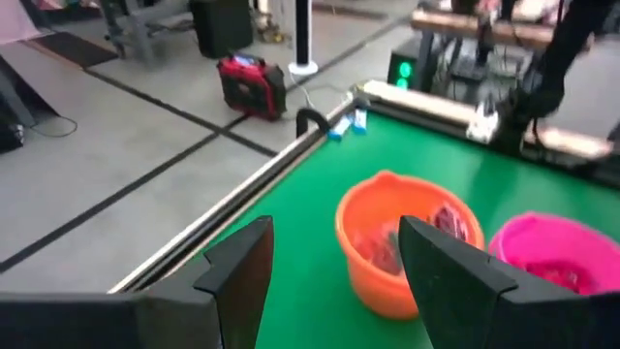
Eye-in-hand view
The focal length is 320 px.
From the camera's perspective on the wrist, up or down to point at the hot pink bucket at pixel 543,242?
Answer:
Per the wrist feed, pointing the jaws at the hot pink bucket at pixel 543,242 needs a move down.
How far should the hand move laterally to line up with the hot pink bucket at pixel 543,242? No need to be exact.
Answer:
Taken left-right from the claw, the hot pink bucket at pixel 543,242 is located 30 cm to the right.
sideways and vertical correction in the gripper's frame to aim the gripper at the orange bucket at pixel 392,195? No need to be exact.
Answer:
The alignment correction needed for the orange bucket at pixel 392,195 in gripper coordinates is 10 cm to the right and 12 cm down.
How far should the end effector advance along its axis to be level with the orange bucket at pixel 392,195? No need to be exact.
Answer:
The remaining forward travel before the fingers are even with the orange bucket at pixel 392,195 is 30 cm.
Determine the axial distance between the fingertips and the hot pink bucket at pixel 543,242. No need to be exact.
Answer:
In the gripper's forward direction, the gap from the tips to the hot pink bucket at pixel 543,242 measures 26 cm.
